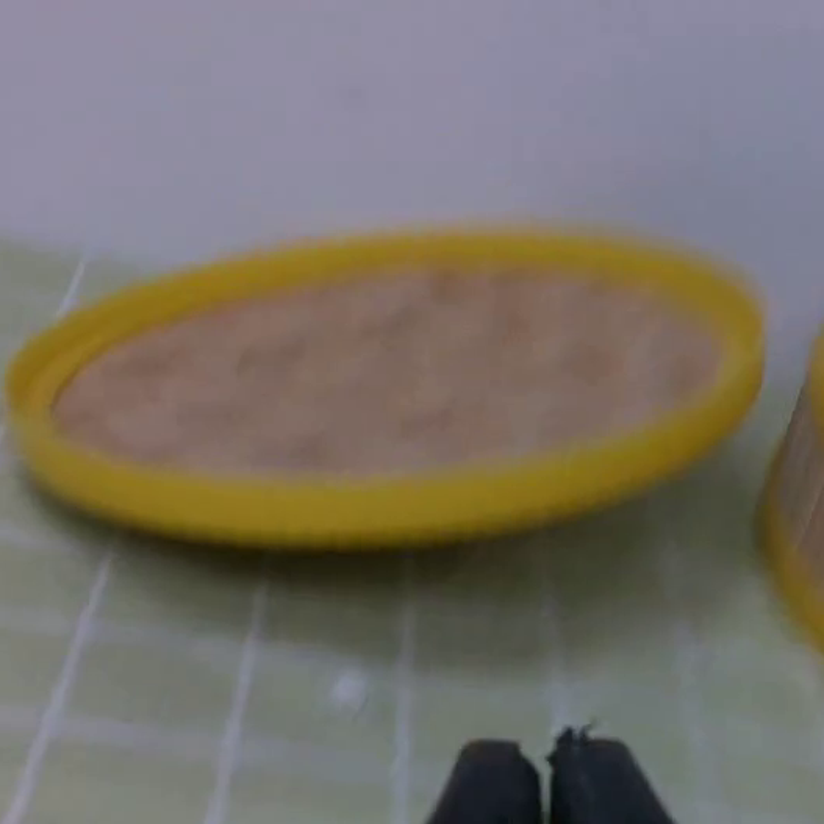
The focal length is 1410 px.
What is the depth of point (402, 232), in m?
0.613
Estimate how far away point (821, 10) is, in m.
0.574
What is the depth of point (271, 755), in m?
0.390
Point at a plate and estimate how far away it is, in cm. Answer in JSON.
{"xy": [424, 507], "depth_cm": 38.4}
